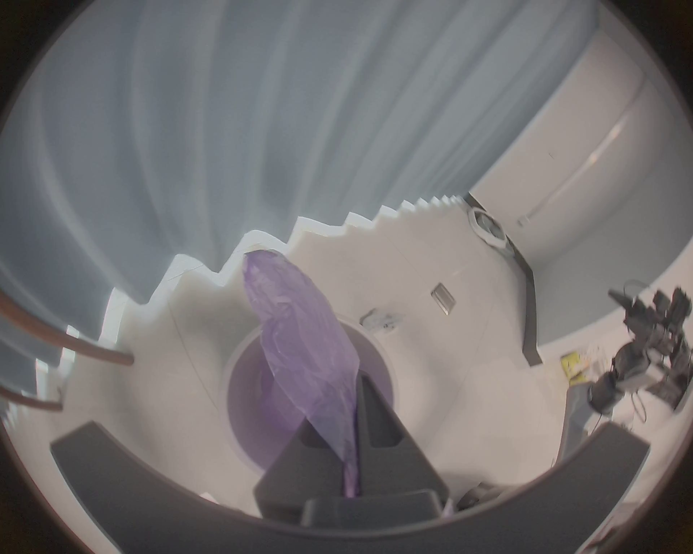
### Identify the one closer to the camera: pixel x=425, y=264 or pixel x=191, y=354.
pixel x=191, y=354

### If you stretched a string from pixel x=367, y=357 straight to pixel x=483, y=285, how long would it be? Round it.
39 inches

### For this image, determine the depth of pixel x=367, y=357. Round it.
11 inches

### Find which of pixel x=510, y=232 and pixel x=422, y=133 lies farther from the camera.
pixel x=510, y=232

